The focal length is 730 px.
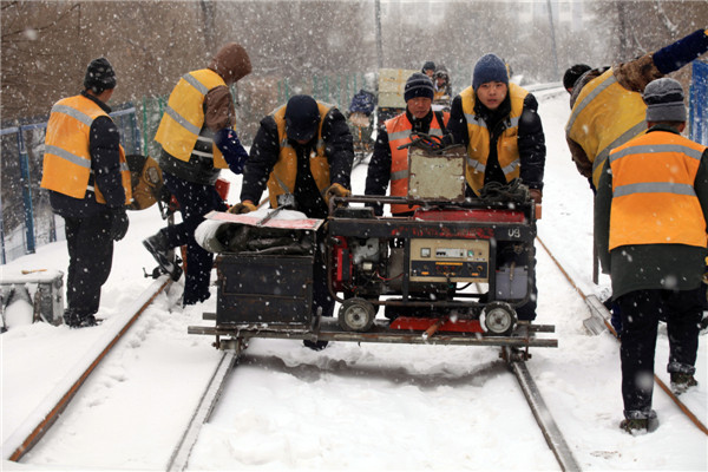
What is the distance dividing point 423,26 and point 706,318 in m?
70.8

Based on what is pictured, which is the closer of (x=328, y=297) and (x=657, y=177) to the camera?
(x=657, y=177)

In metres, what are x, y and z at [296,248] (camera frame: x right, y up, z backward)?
(-0.39, -0.08, -4.94)

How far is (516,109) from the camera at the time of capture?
5.55 metres

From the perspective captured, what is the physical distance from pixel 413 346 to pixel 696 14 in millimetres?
25265

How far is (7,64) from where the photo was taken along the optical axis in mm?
16188

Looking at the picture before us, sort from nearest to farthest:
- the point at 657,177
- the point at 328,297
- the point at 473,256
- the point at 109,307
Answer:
the point at 657,177, the point at 473,256, the point at 328,297, the point at 109,307

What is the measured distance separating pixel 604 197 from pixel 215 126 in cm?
336

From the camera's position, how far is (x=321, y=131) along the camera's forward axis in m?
5.75

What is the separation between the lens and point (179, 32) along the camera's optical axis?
1163 inches

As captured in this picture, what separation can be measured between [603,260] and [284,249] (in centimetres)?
205

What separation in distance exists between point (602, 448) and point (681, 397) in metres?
0.77

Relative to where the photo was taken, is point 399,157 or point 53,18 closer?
point 399,157

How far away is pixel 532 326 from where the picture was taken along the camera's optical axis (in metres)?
5.13

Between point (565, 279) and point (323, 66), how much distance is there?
47760 mm

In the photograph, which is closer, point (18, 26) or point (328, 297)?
point (328, 297)

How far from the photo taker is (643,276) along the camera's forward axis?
4098 mm

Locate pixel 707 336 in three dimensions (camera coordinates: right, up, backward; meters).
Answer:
(2.72, -0.78, -5.62)

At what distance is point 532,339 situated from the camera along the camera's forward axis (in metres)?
4.99

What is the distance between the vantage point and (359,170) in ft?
53.8

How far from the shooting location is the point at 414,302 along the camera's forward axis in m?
5.02

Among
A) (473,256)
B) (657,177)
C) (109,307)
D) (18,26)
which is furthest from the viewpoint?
(18,26)

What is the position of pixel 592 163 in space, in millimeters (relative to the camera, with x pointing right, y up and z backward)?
(1888, 573, -5766)
